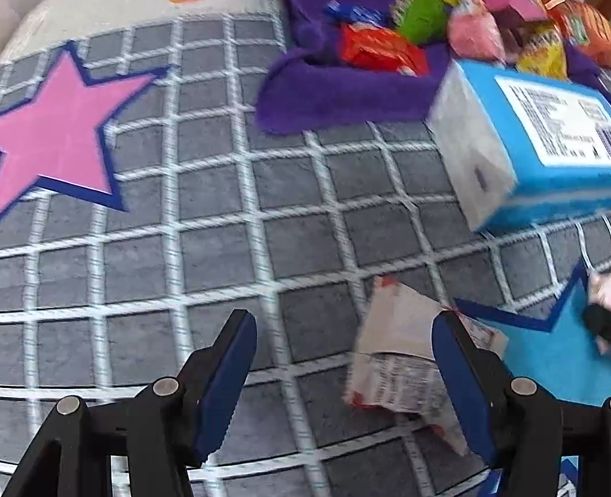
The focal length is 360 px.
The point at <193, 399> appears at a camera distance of 7.5cm.
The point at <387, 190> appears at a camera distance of 19.4cm.
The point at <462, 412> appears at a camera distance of 7.8cm.
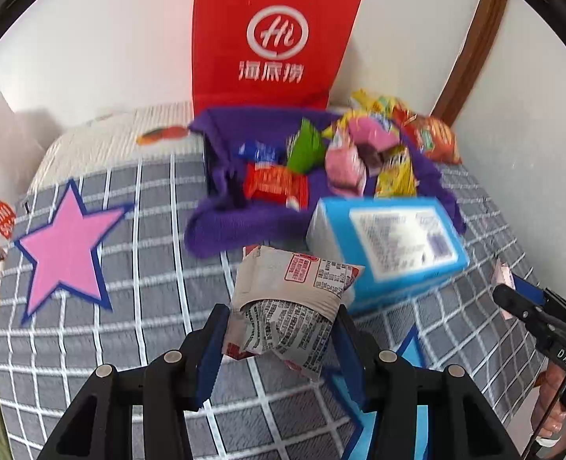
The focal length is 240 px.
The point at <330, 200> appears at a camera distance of 20.1cm.
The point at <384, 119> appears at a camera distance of 26.7cm.
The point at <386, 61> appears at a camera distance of 43.1cm.
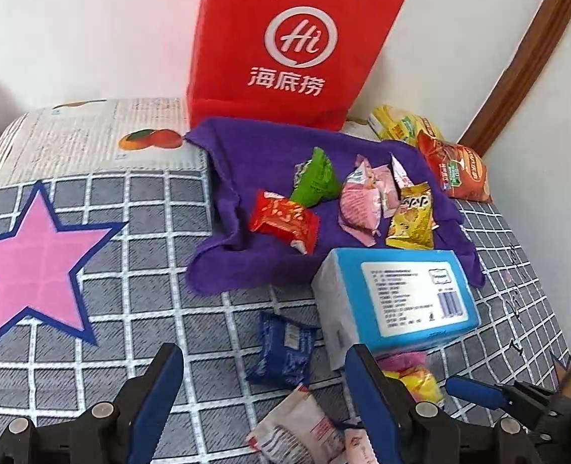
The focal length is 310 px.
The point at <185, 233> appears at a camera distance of 27.8cm.
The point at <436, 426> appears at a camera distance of 6.2cm.
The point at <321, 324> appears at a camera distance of 26.1cm.
